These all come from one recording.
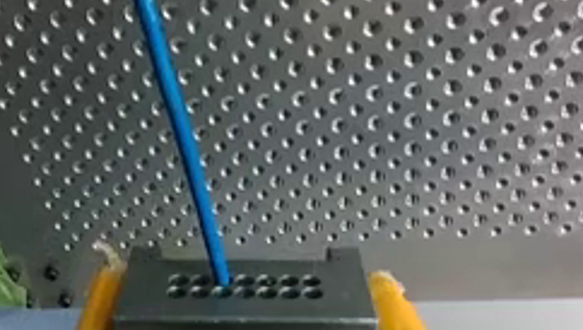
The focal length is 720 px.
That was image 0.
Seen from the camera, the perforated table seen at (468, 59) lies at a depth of 38.1 centimeters.
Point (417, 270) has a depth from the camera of 48.8 centimeters.
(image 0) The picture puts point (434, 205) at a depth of 44.8 centimeters.
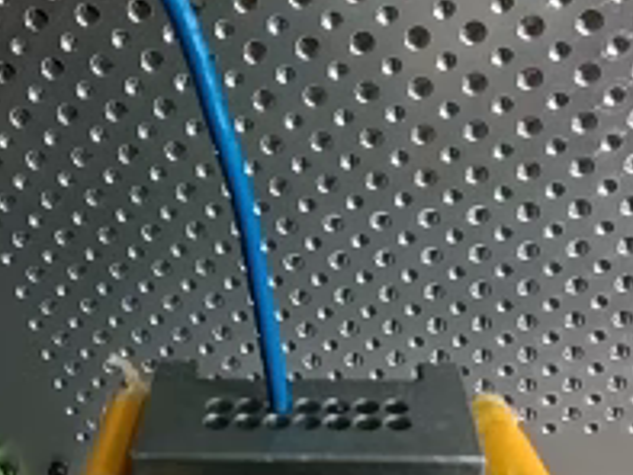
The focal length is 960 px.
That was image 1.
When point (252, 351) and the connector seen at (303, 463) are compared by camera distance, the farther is point (252, 351).
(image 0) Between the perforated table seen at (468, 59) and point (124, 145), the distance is 20.0 centimeters.
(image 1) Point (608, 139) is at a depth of 37.8 centimeters.
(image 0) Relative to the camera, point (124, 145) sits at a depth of 42.7 centimeters.
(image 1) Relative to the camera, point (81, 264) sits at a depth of 43.5 centimeters.
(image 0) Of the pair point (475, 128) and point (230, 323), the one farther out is point (475, 128).
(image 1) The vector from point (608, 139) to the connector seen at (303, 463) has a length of 29.8 centimeters.
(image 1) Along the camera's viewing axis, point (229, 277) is 43.2 centimeters out.
